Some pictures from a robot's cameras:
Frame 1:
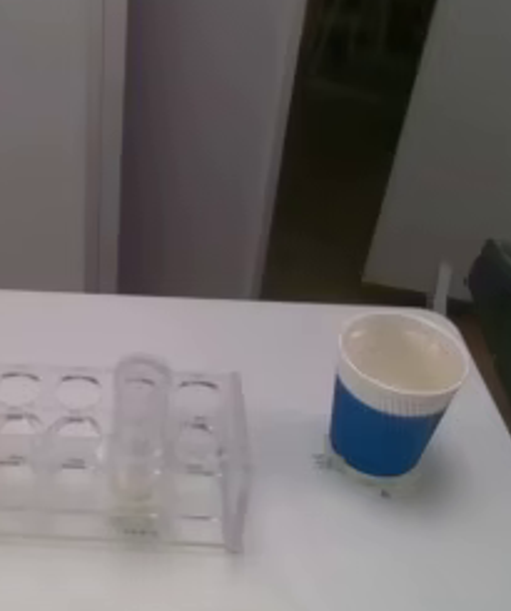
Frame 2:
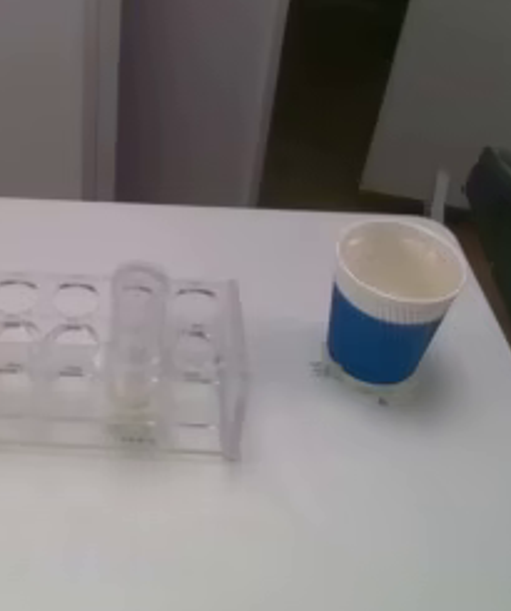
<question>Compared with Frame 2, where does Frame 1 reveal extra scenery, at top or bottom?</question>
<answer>top</answer>
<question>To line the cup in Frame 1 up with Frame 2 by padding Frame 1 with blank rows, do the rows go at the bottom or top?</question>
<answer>bottom</answer>
